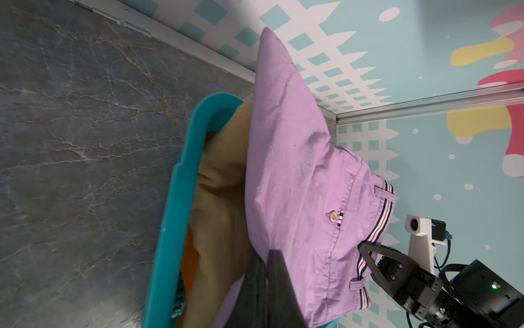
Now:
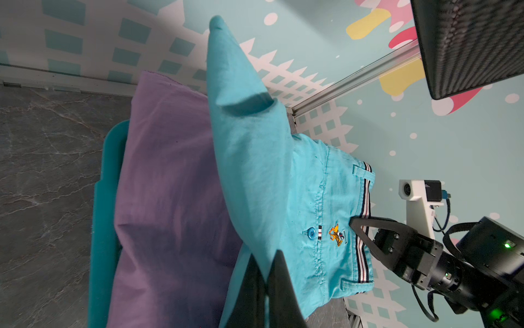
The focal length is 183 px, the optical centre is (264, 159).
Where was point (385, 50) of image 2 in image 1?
[472, 85]
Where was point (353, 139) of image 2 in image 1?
[394, 168]
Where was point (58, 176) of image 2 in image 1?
[112, 131]
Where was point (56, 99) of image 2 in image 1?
[127, 39]
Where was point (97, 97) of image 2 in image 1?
[167, 49]
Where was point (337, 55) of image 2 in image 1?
[421, 76]
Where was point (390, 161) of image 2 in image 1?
[431, 204]
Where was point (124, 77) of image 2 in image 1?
[196, 33]
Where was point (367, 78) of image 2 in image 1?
[434, 108]
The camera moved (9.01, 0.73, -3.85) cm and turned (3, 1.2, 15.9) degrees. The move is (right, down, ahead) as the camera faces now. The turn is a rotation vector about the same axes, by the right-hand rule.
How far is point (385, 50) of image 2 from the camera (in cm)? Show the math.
In image 1: (472, 85)
Lens distortion: small, but non-square pixels can throw off triangulation
Depth by eye ≈ 47.3 cm
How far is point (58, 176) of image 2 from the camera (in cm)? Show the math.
In image 1: (112, 131)
Lens distortion: small
Without the rotation = (112, 131) rotated by (-3, -1.2, -15.9) degrees = (105, 184)
Shift in x = 105 - 58 = 47 px
Pixels from centre = 105 - 264 = -159 px
Depth = (focal length · move right - pixels from centre · move ahead) / shift = (183 · 9.01 - (-159) · (-3.85)) / 47 = (1648.83 - 612.15) / 47 = 1036.68 / 47 = 22.1 cm
